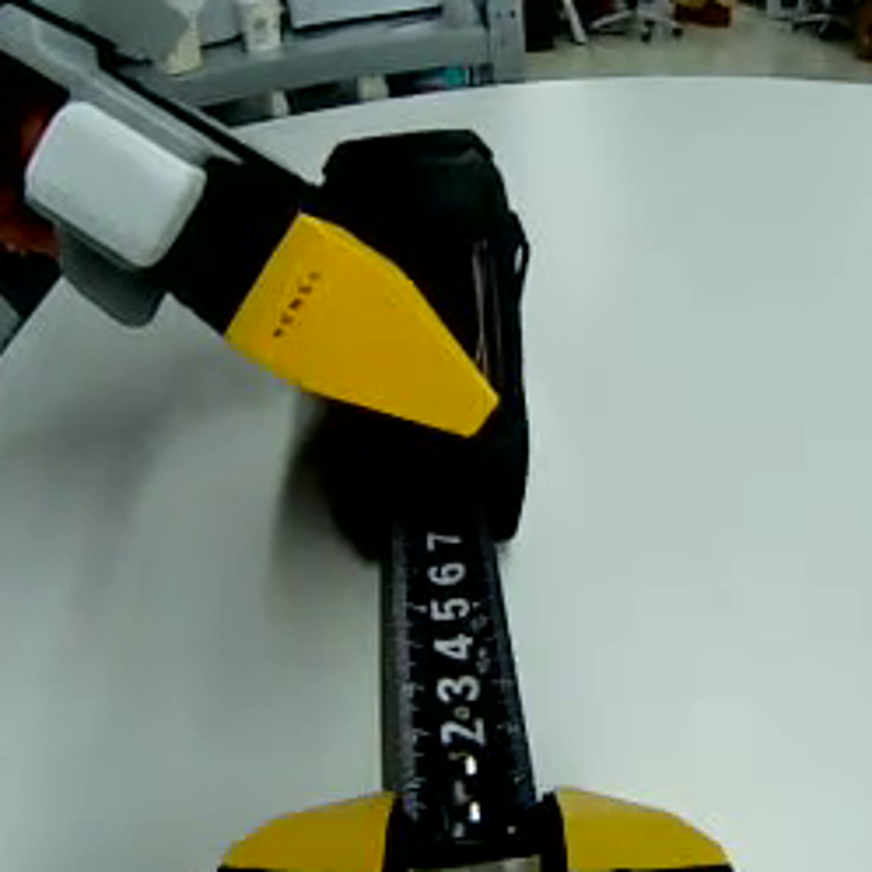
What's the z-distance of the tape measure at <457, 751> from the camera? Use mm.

approx. 122mm

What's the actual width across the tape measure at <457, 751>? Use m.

approx. 0.025m

